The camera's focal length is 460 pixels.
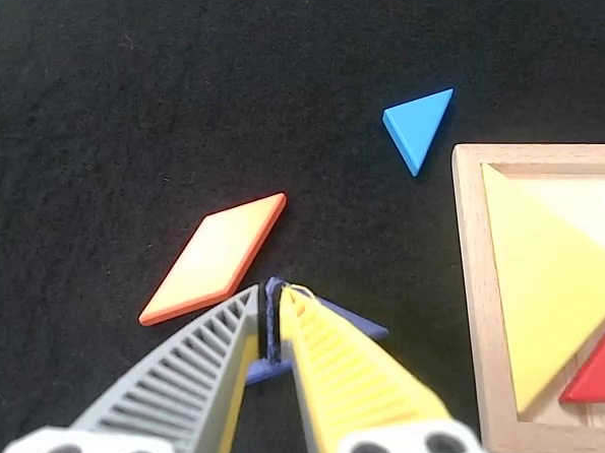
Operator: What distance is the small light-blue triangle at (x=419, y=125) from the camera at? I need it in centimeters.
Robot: 20.6
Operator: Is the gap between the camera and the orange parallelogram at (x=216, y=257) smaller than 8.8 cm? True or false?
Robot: false
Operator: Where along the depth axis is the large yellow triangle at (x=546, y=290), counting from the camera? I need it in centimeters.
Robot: 17.2
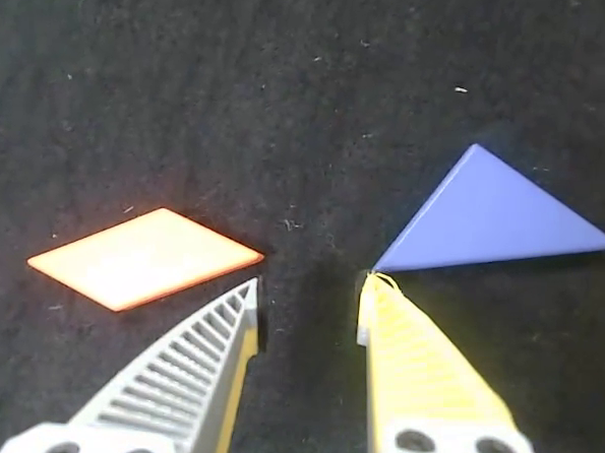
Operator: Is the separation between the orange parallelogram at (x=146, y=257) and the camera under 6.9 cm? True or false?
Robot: false
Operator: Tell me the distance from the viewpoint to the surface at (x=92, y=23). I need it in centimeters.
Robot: 16.9
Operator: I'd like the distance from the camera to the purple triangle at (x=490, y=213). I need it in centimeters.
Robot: 13.4
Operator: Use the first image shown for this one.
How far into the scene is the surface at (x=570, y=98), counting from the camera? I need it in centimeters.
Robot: 21.2
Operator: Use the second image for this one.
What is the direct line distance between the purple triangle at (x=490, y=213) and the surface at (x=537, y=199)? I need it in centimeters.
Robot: 1.3
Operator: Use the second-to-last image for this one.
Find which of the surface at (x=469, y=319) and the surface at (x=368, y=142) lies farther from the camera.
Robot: surface at (x=368, y=142)
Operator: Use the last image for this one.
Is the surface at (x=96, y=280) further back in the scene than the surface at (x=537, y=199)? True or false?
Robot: true
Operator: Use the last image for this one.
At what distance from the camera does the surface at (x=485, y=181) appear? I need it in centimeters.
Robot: 13.5
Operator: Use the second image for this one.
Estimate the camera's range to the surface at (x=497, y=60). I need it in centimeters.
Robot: 14.7
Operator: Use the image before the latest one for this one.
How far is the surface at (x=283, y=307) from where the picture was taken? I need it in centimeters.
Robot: 12.4
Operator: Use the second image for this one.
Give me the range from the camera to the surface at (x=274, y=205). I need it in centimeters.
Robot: 15.3
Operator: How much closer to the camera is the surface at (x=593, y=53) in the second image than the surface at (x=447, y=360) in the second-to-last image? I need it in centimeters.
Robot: 2.3
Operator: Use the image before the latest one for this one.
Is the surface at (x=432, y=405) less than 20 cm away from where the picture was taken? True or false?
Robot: true
